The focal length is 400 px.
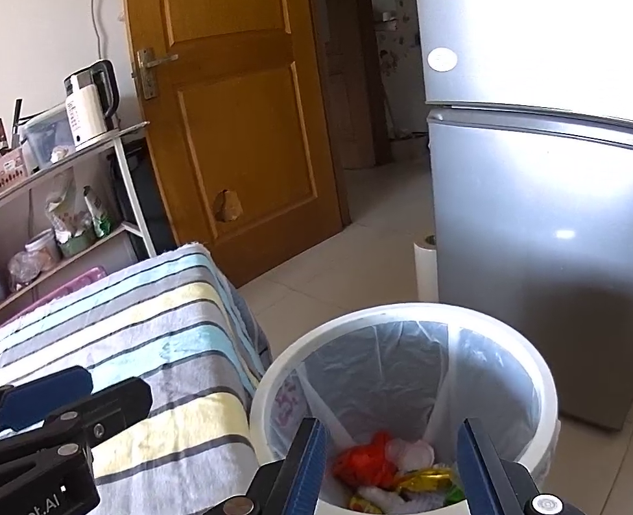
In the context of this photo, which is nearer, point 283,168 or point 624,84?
point 624,84

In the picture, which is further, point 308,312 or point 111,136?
point 308,312

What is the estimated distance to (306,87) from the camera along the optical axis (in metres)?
1.595

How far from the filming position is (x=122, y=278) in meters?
0.539

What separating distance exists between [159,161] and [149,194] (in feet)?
0.424

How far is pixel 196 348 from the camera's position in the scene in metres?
0.330

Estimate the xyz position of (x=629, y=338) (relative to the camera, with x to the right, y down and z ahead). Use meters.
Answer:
(0.530, 0.117, 0.518)

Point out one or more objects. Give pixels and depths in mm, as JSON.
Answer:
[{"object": "door", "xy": [235, 89], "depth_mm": 1399}, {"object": "bin", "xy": [544, 394], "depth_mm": 246}, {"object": "fridge", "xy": [559, 166], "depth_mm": 530}, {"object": "trash", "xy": [391, 472], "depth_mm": 379}]

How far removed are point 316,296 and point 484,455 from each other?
1.324 m

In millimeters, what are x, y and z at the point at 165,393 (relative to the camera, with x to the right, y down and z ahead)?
(-121, 99, 282)

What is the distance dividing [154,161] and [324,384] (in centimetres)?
115.5

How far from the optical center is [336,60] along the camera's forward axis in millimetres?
2847

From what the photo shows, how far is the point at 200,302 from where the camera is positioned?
1.349ft

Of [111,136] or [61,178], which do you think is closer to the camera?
[111,136]

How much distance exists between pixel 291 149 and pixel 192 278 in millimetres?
1257

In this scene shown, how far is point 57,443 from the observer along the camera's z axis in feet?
0.315

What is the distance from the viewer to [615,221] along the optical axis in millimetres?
483

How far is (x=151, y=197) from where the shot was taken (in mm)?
1347
